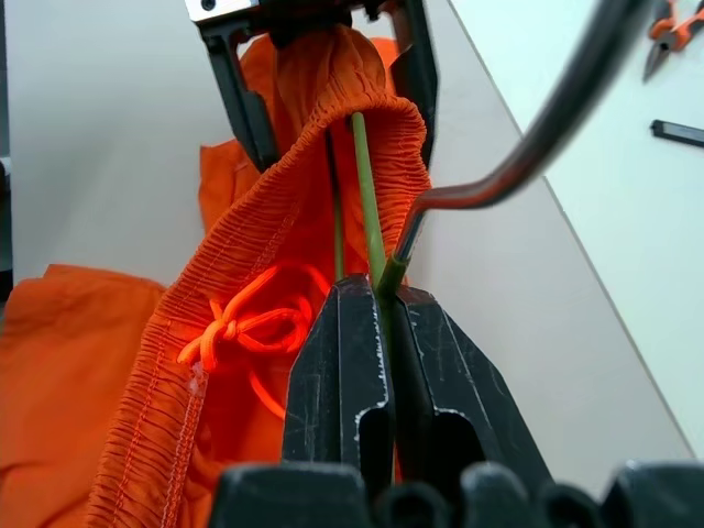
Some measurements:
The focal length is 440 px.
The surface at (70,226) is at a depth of 28.3 centimetres.
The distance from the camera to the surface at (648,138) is 35.1 centimetres.
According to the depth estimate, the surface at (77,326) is 25.2 centimetres from the camera.
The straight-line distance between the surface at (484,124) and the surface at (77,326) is 31.8 centimetres.
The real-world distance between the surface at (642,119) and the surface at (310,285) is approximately 34.9 centimetres.
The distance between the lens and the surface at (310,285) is 16.2 centimetres.
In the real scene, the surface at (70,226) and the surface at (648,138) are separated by 43.9 centimetres, point to point.
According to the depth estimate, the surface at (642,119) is 35.8 centimetres from the camera.
